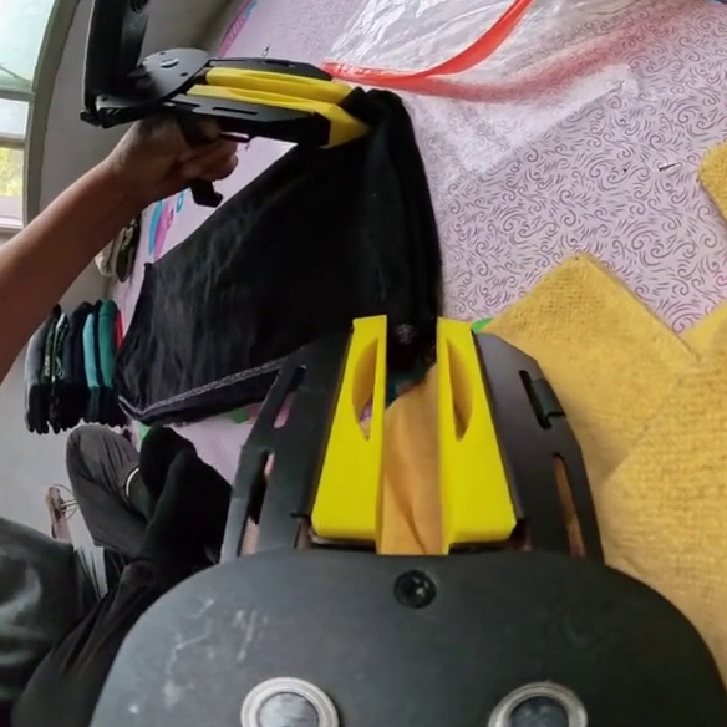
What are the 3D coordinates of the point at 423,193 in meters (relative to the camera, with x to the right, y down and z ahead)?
(0.034, -0.101, 0.189)

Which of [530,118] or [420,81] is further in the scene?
[420,81]

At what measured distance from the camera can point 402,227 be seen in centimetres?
18.6

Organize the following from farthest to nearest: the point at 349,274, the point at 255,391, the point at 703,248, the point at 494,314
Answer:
the point at 255,391
the point at 349,274
the point at 494,314
the point at 703,248

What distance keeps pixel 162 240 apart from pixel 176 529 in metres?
0.538

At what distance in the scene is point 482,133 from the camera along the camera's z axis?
0.161 metres

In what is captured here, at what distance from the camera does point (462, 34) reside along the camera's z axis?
0.162 m

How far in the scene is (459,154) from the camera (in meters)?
0.173

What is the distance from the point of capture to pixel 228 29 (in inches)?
21.37

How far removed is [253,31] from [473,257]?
65.6 centimetres

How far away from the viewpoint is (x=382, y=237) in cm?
19.8

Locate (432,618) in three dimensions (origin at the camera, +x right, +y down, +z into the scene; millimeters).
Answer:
(9, 38, 44)

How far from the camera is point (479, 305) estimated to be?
171 millimetres

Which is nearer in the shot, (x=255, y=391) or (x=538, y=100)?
(x=538, y=100)

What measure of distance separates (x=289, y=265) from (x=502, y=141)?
0.181m

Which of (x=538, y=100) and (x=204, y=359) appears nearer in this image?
(x=538, y=100)

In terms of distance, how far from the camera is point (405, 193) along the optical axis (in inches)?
7.38

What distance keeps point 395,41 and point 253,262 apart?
230 millimetres

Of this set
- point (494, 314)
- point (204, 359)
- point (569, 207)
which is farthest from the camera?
point (204, 359)

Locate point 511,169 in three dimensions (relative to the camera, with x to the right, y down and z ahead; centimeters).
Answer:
(7.6, -10.0, 15.2)

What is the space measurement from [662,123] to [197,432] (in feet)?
1.840

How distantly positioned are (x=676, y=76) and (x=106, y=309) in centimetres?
164.7

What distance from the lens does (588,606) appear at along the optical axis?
40 mm
